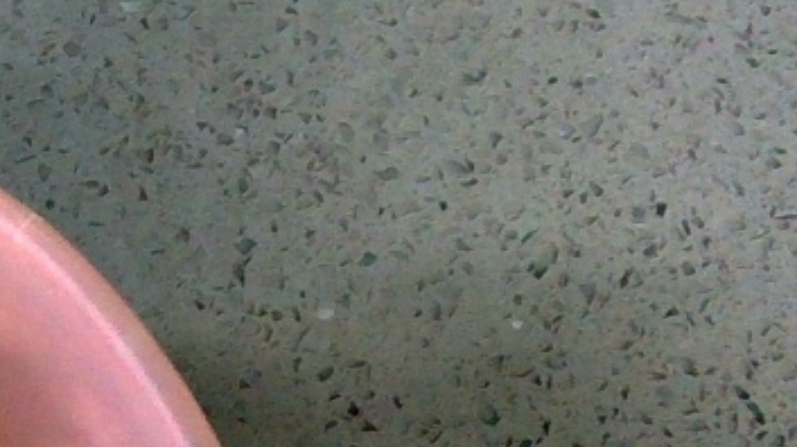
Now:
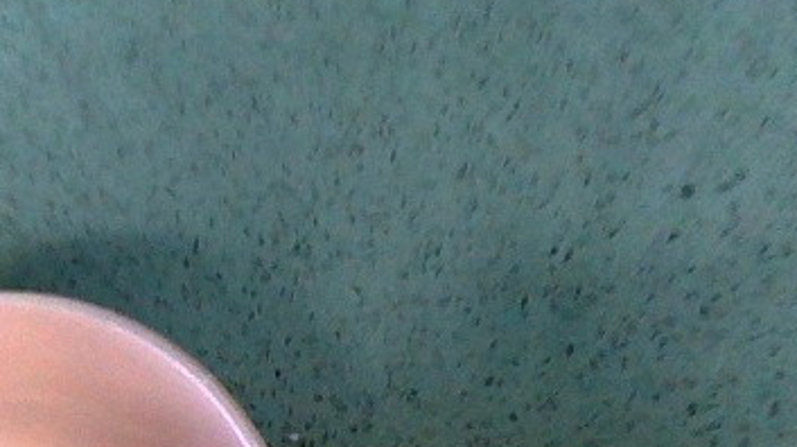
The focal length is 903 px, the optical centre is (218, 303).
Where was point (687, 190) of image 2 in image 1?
out of view
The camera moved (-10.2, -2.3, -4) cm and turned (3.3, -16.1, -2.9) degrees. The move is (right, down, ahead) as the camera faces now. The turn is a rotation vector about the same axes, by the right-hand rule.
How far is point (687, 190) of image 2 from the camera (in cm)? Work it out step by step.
Match in image 1: out of view, so can't triangulate
Estimated depth ≈ 20.6 cm
